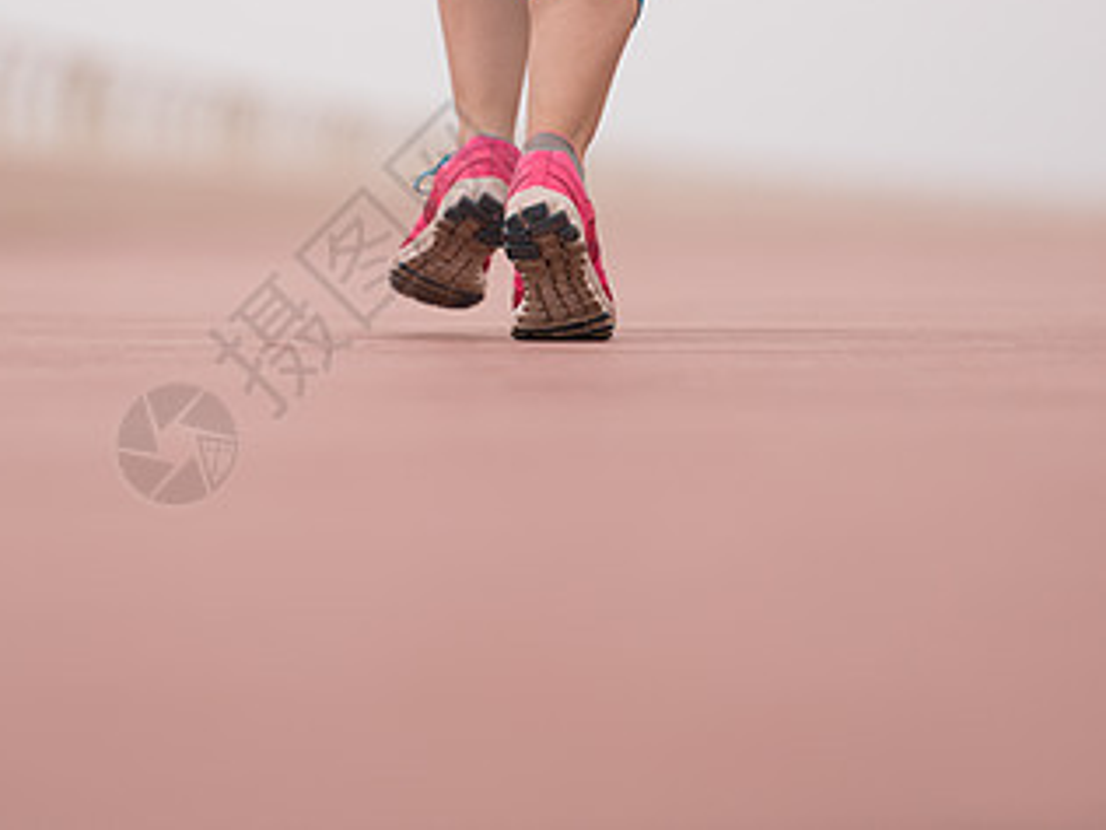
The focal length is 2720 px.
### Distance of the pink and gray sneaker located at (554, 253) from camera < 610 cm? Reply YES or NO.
YES.

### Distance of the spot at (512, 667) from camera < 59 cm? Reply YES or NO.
NO.

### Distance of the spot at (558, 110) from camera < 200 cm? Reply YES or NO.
NO.

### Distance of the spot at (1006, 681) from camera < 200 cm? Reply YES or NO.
YES.

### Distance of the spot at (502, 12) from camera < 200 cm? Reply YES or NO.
NO.

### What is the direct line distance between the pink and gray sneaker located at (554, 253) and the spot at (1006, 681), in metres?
1.237 m.

